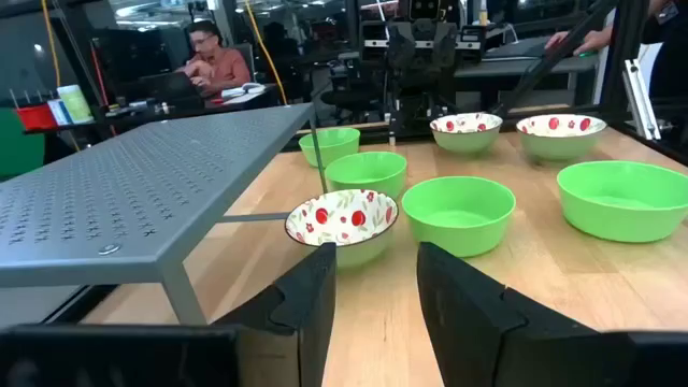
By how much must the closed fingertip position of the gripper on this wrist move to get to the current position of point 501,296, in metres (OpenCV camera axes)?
(0.021, 0.001, -0.039)

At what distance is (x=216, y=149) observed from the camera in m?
0.303

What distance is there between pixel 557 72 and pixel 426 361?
95.1 centimetres

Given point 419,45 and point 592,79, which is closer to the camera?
point 419,45

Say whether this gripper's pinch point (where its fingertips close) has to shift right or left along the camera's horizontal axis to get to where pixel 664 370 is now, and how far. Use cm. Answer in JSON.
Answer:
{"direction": "right", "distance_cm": 2.3}

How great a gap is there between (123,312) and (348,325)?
25.6 cm

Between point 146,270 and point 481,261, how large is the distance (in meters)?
0.307

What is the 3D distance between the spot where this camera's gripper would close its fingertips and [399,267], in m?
0.270

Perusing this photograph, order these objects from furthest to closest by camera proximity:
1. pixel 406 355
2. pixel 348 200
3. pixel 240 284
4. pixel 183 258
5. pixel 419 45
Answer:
pixel 419 45, pixel 348 200, pixel 240 284, pixel 406 355, pixel 183 258

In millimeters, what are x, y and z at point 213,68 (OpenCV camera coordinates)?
(-780, -756, 2022)

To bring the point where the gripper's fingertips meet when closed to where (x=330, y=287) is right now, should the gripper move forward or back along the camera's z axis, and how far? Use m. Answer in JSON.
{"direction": "back", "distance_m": 0.026}

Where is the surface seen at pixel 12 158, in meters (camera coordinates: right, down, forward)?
(-1.865, -0.219, 1.920)

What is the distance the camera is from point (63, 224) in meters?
0.199

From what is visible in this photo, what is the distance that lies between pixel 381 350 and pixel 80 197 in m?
0.249

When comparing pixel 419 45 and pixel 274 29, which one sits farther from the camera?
pixel 274 29

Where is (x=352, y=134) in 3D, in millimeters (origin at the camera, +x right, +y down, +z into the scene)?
(10, -126, 699)

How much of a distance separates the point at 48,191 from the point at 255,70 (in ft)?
7.019

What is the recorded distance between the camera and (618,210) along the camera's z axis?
0.326m

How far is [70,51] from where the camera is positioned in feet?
7.328

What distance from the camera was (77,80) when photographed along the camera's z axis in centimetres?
226.0

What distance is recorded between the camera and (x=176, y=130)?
0.404 metres

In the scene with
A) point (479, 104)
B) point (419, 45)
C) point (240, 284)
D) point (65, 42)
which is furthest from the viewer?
point (65, 42)

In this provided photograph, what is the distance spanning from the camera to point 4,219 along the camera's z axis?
219 millimetres

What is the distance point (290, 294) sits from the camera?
0.069m

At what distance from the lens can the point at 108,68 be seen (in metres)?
2.405

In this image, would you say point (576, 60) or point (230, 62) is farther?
point (230, 62)

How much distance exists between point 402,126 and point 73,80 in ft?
8.467
